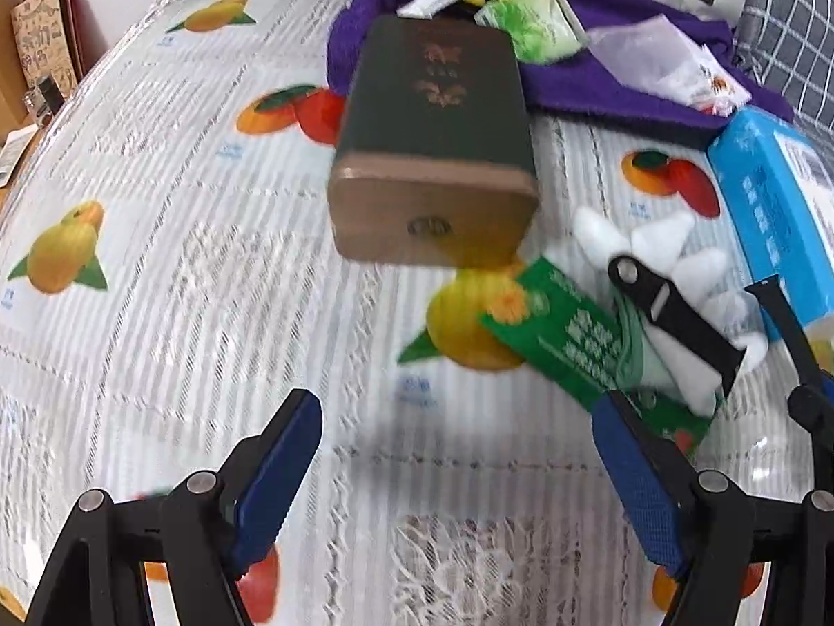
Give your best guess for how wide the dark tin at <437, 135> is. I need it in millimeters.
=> About 75mm, judging by the image.
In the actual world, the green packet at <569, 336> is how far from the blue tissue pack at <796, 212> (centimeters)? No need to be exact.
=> roughly 17cm
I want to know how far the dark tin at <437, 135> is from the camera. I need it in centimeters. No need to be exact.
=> Roughly 15cm.
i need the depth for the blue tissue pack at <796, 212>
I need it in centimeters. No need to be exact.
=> Estimated at 19cm.
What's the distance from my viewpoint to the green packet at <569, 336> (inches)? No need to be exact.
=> Depth: 7in.
